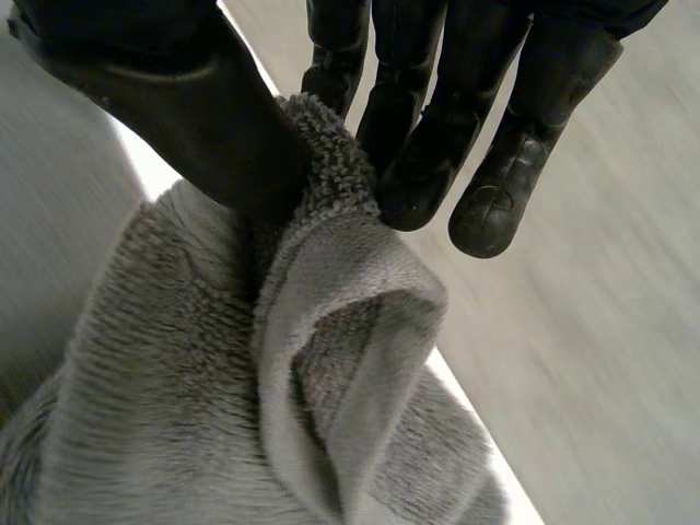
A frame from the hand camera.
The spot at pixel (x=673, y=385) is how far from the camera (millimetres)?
494 millimetres.
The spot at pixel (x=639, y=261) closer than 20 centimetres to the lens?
No.
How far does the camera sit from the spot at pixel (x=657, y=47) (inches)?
18.5 inches.
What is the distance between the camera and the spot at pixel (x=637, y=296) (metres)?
0.501 metres.
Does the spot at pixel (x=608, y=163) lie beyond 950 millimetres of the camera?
No.
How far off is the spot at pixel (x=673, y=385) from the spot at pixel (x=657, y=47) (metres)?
0.382 metres.
